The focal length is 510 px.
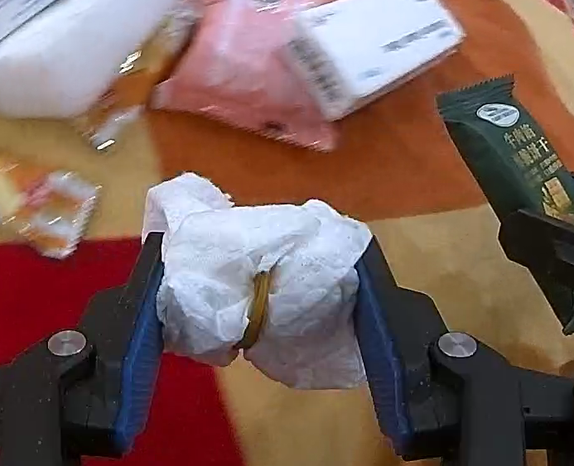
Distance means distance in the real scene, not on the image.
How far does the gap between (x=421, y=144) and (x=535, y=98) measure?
10.1 cm

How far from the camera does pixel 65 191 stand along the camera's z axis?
0.172m

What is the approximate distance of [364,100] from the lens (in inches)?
8.08

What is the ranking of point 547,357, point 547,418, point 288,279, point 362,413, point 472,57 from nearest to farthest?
point 547,418 < point 288,279 < point 362,413 < point 547,357 < point 472,57

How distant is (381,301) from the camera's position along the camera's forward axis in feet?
0.318

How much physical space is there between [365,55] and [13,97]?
0.142 meters

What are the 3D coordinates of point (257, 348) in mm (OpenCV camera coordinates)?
(-6, 25, 109)

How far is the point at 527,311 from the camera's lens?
211 millimetres

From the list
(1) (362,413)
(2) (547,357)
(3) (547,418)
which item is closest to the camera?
(3) (547,418)

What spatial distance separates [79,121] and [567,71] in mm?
305

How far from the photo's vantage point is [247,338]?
0.103 metres

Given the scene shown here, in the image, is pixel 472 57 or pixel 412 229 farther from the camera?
pixel 472 57

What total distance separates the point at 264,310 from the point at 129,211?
0.101m

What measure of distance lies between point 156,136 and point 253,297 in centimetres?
12.1

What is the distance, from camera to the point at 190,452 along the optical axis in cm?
15.5

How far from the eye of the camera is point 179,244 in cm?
10.5

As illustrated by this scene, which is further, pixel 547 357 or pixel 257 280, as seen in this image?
pixel 547 357

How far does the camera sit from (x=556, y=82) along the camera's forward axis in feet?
0.950

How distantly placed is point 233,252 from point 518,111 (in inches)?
5.18

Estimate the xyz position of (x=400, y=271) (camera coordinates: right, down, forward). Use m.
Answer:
(0.046, 0.017, 0.205)

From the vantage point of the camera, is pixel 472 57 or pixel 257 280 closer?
pixel 257 280

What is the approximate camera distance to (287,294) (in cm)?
10.2

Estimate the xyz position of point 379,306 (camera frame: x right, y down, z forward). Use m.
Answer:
(0.017, 0.014, 0.095)
